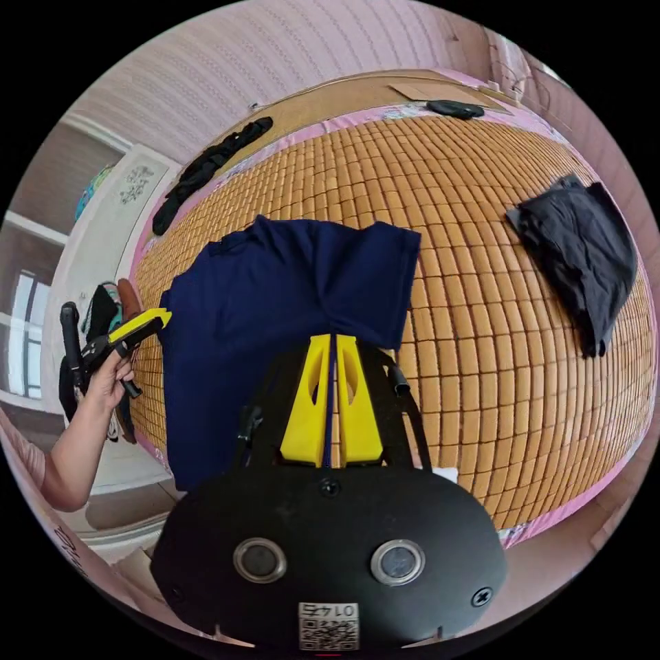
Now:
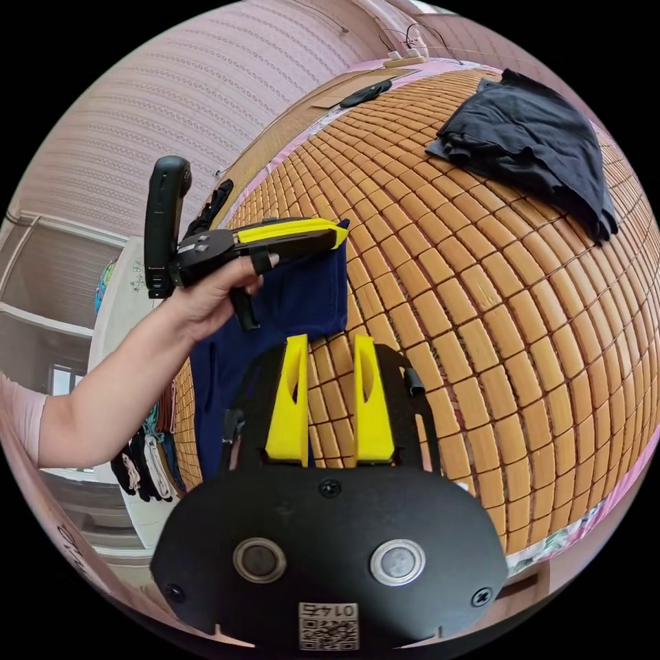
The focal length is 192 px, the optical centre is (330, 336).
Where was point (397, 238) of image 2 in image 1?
[459, 280]
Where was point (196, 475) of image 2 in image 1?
[154, 422]
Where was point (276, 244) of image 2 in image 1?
moved
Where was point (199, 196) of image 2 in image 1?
[224, 120]
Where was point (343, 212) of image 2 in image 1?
[416, 225]
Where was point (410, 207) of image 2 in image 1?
[477, 259]
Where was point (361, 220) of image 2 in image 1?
[433, 245]
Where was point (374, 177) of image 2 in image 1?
[453, 207]
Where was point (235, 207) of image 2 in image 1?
[272, 149]
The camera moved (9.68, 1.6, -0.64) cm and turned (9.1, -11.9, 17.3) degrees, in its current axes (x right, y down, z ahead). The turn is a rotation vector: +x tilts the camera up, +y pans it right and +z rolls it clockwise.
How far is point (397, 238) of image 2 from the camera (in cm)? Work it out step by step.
Same point in image 1: (459, 280)
Lens distortion: too large to triangulate
Depth by eye ≈ 17.4 cm
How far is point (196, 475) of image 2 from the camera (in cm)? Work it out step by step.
Same point in image 1: (154, 422)
Lens distortion: too large to triangulate
Depth by eye ≈ 40.9 cm
